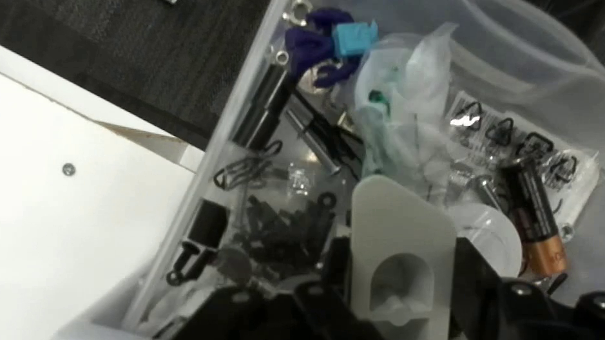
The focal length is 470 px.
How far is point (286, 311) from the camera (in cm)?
12.2
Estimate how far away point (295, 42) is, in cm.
17.3
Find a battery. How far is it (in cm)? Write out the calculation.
Pixel: (532, 214)
Endpoints: (513, 159), (551, 275)
Span in the image = sqrt((551 - 513)^2 + (275 - 159)^2) = 122 px
Real span ≈ 4.9 cm
Distance = focal length * real span / span in the image = 470 * 4.9 / 122 = 18.9 cm
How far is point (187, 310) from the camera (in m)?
0.15
